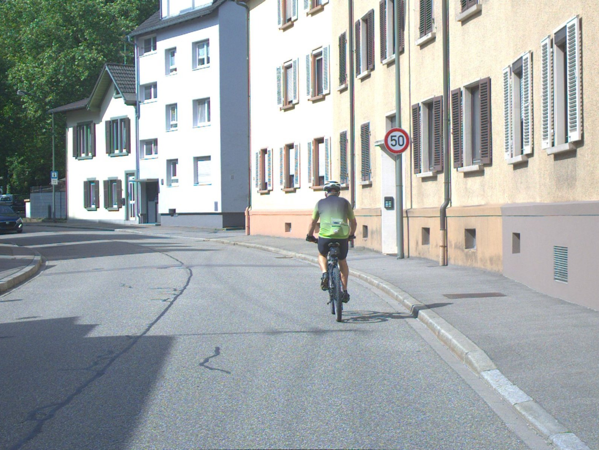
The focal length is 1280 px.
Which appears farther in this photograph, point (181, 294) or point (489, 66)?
point (489, 66)

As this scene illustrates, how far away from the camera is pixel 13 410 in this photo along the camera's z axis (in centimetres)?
959

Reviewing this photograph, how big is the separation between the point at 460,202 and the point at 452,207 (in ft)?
2.84

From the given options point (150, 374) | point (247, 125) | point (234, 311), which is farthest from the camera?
point (247, 125)

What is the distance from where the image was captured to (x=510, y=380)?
1081cm

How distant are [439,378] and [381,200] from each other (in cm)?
2259

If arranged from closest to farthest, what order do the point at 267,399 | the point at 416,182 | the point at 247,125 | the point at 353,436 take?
the point at 353,436
the point at 267,399
the point at 416,182
the point at 247,125

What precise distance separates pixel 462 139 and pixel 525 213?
5.14 m

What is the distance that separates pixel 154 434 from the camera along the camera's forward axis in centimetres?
846

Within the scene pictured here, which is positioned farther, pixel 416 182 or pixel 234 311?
pixel 416 182

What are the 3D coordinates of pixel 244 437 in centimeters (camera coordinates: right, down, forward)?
(-36, 139, 848)

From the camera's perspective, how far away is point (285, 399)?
9.97 metres

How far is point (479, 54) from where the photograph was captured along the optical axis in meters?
24.1

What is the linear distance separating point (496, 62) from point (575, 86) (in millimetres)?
5787

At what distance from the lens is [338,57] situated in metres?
40.1

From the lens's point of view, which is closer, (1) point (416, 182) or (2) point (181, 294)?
(2) point (181, 294)

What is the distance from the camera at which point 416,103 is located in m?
29.5

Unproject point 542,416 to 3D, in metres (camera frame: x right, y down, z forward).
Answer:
(1.73, 1.35, 9.14)

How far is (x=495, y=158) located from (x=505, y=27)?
2.29 meters

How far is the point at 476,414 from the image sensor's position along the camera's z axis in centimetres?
953

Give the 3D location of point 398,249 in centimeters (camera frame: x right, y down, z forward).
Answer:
(246, 59, 3186)

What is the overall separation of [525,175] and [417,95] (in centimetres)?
879

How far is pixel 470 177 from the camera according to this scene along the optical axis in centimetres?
2490
